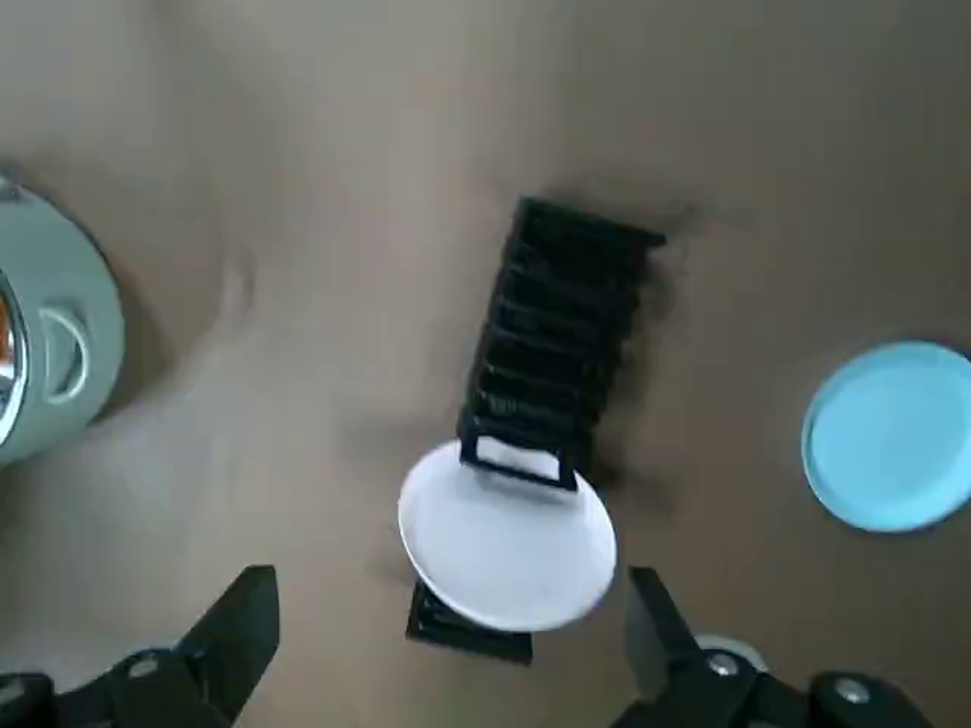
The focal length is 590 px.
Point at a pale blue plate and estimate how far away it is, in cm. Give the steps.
Position in the image: (888, 420)
Endpoints: (886, 345), (886, 531)
Size in pixels = 531 - 345 = 186 px
Physical size: about 18.7 cm
Depth = focal length * physical size / size in pixels = 590 * 18.7 / 186 = 59.3 cm
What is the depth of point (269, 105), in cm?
50.8
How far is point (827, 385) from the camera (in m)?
0.557
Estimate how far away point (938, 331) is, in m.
0.550
